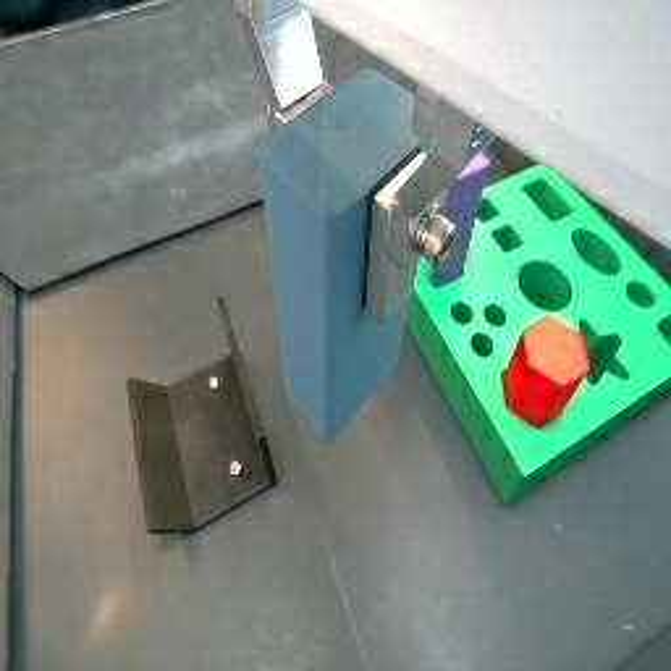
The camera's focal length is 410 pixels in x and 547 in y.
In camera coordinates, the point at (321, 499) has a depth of 367 millimetres.
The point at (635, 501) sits 357 millimetres from the camera.
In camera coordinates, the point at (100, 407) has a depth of 415 millimetres.
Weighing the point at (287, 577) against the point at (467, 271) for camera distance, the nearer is the point at (287, 577).
